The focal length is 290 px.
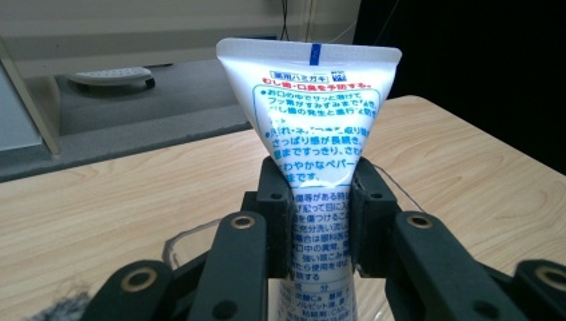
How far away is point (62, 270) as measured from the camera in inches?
8.28

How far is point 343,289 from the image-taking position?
8.8cm

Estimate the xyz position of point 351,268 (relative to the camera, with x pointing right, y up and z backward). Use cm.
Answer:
(2.1, -3.3, -9.0)

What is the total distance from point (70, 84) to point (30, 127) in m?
0.69

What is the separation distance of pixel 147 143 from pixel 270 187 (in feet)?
4.49

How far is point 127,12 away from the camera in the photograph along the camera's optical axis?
1033 mm

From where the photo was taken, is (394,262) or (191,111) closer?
(394,262)

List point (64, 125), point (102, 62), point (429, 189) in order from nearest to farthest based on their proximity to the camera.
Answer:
1. point (429, 189)
2. point (102, 62)
3. point (64, 125)

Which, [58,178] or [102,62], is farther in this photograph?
[102,62]

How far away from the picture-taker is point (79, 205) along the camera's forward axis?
25.7cm

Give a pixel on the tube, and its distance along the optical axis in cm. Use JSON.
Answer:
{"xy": [314, 134], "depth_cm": 8.9}

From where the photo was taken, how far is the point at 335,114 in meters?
0.09

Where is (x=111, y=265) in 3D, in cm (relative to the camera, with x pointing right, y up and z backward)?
(-13.0, -7.9, -21.7)

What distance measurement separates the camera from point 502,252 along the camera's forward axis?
0.851 feet

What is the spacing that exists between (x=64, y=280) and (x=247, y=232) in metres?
0.21

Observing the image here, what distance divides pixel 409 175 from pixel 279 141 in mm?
285

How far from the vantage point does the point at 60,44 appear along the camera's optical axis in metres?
1.00

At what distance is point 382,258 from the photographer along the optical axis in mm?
81
